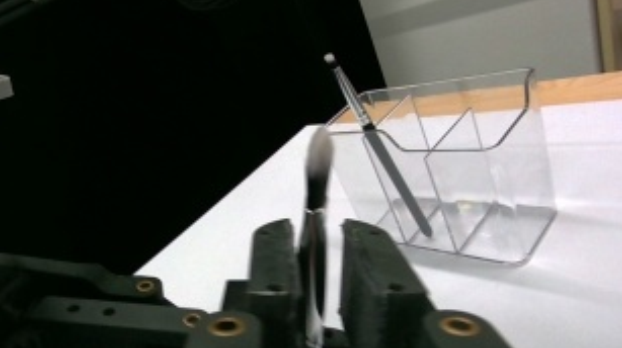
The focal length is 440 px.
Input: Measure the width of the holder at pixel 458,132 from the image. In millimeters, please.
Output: 130 mm
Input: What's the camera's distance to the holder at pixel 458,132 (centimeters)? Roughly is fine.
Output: 28 cm
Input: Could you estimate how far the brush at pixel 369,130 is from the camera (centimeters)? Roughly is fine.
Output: 28 cm
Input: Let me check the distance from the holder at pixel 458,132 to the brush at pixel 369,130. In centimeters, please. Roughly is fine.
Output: 6 cm
